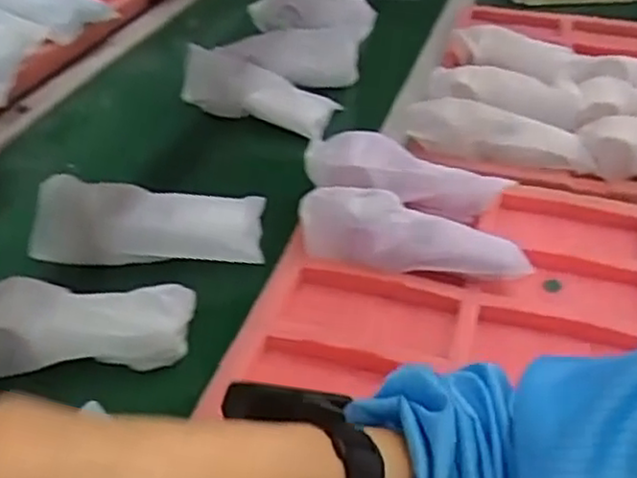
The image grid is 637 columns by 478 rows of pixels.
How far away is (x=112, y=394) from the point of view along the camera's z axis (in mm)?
585

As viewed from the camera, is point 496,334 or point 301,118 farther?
point 301,118

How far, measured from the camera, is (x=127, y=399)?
1.939ft

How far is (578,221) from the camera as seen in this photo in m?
0.665

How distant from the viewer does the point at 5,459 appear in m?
0.250

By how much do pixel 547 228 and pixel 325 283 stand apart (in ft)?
0.735

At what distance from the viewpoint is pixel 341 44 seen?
89.4 cm

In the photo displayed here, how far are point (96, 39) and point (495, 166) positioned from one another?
1.899ft

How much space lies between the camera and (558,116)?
76.9cm

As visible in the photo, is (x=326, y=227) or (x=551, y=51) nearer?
(x=326, y=227)

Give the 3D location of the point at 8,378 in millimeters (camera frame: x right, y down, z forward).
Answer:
(-239, 108, 553)

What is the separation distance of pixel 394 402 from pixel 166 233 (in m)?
0.336

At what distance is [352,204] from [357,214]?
0.012 meters

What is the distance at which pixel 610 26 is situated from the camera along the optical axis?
1022mm

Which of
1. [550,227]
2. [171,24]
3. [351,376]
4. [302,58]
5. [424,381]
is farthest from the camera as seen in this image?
[171,24]

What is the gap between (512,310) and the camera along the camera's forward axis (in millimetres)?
563

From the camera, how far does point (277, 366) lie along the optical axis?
54.1cm

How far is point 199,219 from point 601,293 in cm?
36.5

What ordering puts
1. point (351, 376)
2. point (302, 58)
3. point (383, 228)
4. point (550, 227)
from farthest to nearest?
1. point (302, 58)
2. point (550, 227)
3. point (383, 228)
4. point (351, 376)

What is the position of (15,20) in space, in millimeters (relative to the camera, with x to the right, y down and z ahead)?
(-385, -278, 912)

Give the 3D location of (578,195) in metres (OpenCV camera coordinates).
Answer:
(0.259, -0.044, 0.684)

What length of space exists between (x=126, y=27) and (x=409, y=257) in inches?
25.16

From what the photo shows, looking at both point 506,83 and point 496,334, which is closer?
point 496,334
